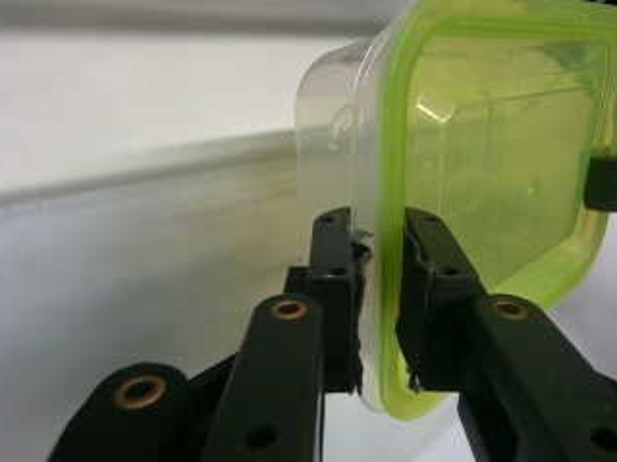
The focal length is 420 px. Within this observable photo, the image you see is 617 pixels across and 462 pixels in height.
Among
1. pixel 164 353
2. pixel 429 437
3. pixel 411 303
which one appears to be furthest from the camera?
pixel 429 437

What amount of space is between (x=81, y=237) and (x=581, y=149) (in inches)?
8.34

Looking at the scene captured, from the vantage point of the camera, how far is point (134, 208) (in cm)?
17.7

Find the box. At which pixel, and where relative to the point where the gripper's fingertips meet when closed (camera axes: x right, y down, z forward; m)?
(494,145), offset (0.059, -0.043, 0.053)

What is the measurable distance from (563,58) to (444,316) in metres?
0.148

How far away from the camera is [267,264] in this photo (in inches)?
7.42

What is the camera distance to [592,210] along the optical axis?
18.2 centimetres

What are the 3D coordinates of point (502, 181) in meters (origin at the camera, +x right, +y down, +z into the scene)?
(0.082, -0.021, 0.173)

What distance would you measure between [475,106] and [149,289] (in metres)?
0.144

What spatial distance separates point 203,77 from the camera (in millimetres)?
208

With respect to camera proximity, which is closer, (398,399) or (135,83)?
(398,399)

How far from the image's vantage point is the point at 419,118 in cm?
14.4

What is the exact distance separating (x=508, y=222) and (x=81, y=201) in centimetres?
17.7

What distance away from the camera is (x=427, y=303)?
78mm

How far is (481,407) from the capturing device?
0.231ft

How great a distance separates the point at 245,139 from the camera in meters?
0.200

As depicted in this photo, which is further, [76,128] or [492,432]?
[76,128]

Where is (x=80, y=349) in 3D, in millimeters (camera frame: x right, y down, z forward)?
(-77, 40, 146)
